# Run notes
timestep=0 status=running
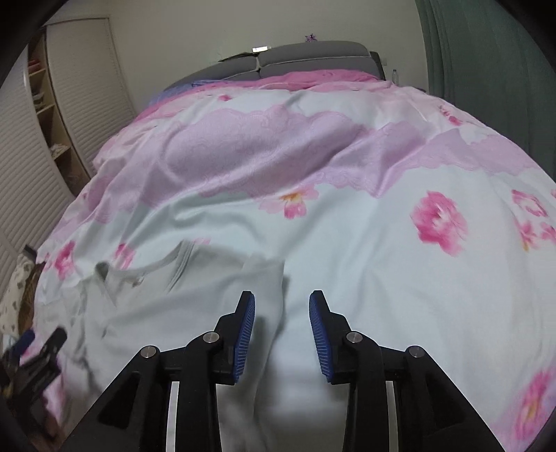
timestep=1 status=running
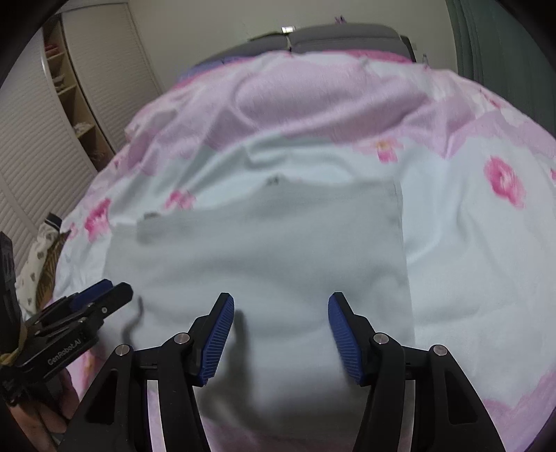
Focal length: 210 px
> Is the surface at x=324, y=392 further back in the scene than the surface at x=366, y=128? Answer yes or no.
No.
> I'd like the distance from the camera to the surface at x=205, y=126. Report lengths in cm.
23.0
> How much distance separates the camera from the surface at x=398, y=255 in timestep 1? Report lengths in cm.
12.1
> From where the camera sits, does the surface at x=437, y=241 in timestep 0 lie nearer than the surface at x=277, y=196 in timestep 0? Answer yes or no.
Yes.
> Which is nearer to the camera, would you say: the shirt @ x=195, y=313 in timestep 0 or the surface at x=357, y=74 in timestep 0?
shirt @ x=195, y=313 in timestep 0
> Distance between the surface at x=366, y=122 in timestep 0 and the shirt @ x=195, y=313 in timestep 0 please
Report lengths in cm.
31.6
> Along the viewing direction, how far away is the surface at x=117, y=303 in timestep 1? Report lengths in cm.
13.8
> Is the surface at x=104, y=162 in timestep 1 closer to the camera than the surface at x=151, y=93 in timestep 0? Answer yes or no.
Yes.
